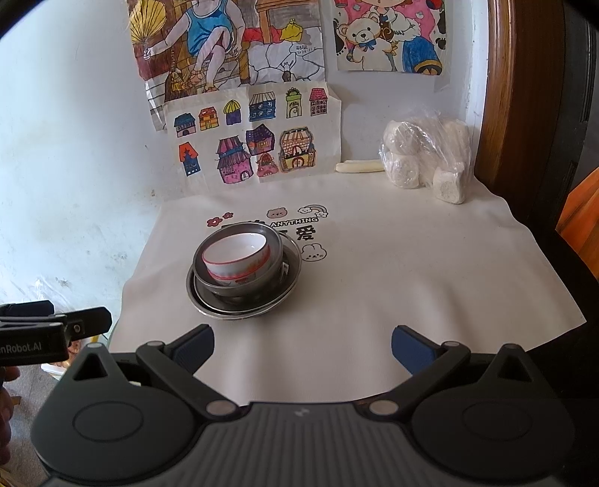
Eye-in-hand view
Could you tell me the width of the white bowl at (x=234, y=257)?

8.3 centimetres.

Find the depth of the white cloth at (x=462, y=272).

37.6 centimetres.

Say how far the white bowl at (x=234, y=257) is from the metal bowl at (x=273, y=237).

6.2 centimetres.

